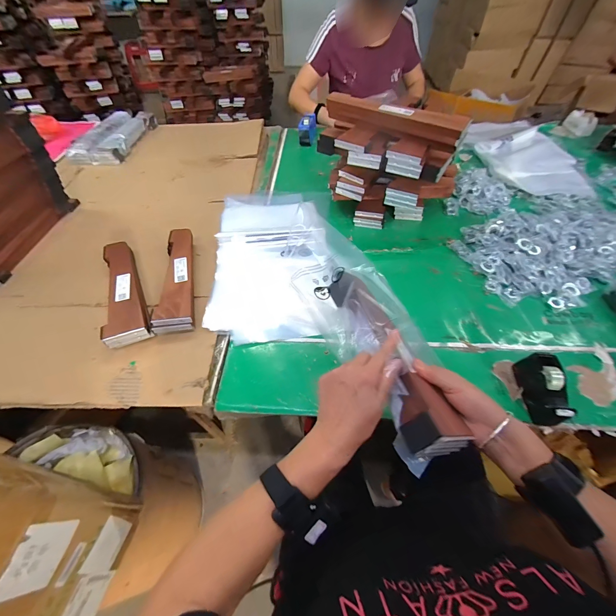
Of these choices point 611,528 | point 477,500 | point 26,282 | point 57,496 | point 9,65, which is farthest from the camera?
point 9,65

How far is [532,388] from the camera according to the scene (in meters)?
0.521

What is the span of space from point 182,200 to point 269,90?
5.577 feet

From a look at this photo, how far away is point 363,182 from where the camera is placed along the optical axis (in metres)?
0.727

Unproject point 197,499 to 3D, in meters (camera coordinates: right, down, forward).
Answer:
(-0.353, 0.612, 0.923)

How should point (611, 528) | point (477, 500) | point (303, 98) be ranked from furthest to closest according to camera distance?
point (303, 98)
point (477, 500)
point (611, 528)

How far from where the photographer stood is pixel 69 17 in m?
1.617

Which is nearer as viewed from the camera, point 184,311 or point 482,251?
point 184,311

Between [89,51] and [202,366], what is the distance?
2.150 metres

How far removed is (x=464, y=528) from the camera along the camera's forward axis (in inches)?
16.67

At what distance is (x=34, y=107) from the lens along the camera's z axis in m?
1.639

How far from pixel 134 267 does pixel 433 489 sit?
777 mm

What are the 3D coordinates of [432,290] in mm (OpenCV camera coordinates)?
(289, -42, 671)

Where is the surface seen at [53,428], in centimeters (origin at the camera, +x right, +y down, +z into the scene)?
(-59.9, 28.3, 67.9)

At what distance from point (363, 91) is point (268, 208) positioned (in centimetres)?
69.0

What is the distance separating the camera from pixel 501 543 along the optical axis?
0.419 m

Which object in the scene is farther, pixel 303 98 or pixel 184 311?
pixel 303 98

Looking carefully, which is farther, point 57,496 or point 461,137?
point 461,137

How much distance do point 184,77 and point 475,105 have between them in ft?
5.278

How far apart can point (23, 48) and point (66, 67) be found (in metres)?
0.198

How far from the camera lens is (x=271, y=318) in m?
0.637

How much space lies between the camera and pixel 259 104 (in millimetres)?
1887

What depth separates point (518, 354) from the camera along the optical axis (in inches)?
22.05
